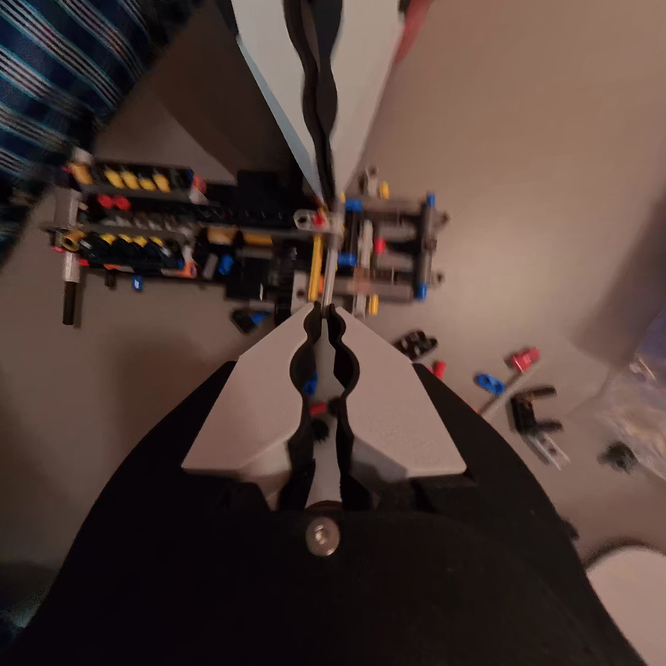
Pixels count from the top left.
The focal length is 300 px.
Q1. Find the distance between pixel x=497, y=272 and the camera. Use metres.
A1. 0.175 metres

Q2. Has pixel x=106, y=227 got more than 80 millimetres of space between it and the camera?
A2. yes

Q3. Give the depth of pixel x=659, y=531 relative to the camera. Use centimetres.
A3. 18.0 centimetres

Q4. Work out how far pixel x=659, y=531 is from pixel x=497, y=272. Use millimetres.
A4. 182 millimetres

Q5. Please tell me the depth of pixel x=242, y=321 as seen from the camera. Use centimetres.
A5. 17.2 centimetres

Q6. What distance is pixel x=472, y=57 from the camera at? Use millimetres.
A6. 169 millimetres

